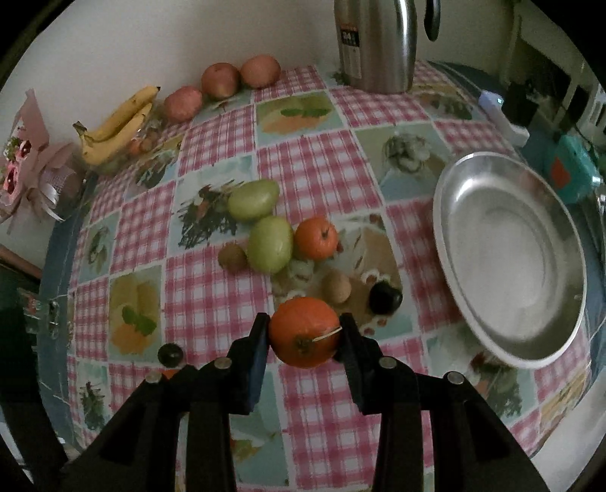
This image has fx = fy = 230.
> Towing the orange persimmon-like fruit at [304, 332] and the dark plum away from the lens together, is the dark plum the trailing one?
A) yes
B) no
B
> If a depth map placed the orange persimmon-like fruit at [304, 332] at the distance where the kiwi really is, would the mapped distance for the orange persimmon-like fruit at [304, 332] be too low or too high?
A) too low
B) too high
B
